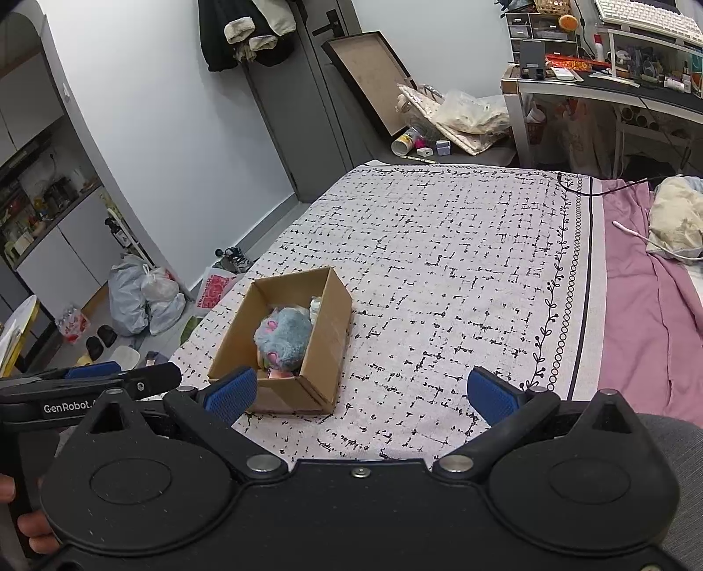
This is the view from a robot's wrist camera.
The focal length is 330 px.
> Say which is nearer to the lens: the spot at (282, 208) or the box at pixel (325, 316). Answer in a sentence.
Measured from the camera, the closer of the spot at (282, 208) and the box at pixel (325, 316) is the box at pixel (325, 316).
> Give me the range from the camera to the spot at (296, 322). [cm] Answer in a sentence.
The range from the camera to the spot at (296, 322) is 43.6 centimeters.
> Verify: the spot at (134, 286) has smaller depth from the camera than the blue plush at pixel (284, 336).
No.
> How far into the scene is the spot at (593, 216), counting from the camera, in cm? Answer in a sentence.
The spot at (593, 216) sits 51.3 centimeters from the camera.
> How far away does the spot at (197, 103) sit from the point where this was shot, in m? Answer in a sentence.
Along the camera's viewing axis, the spot at (197, 103) is 1.284 meters out.
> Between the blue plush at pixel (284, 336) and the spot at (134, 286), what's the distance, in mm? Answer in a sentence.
Taking depth into account, the blue plush at pixel (284, 336) and the spot at (134, 286) are 1436 millimeters apart.
